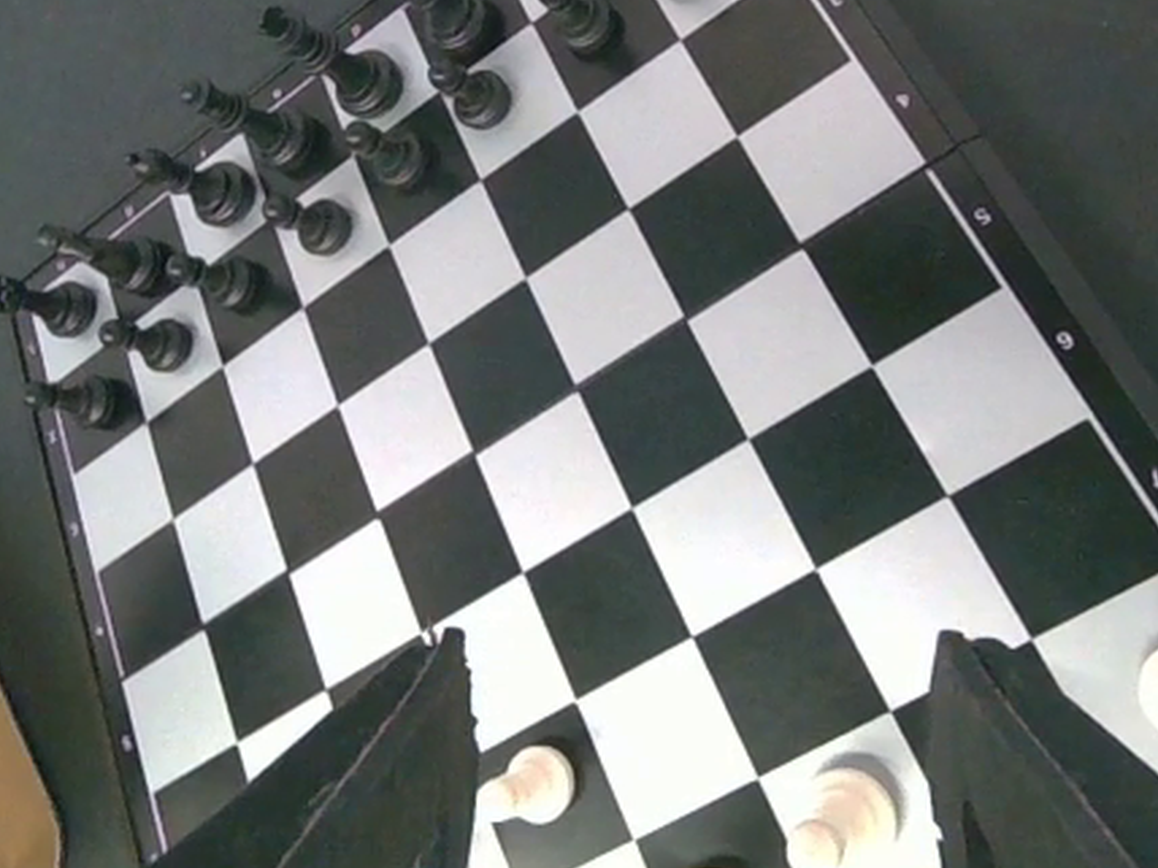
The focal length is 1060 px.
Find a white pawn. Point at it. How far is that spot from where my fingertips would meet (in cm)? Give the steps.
Where the fingertips would meet: pixel (701, 696), depth ≈ 9.6 cm
White pawn: pixel (534, 790), depth ≈ 22.9 cm
Forward = object depth - fingertip depth = 22.9 - 9.6 = 13.3 cm
Right of the fingertips ≈ -3.2 cm
Down from the fingertips ≈ 6.7 cm
Straight-line distance = √(forward² + right² + down²) = √(13.3² + (-3.2)² + 6.7²) = 15.2 cm
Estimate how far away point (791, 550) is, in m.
0.226
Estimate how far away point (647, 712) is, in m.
0.231
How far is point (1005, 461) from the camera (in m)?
0.213
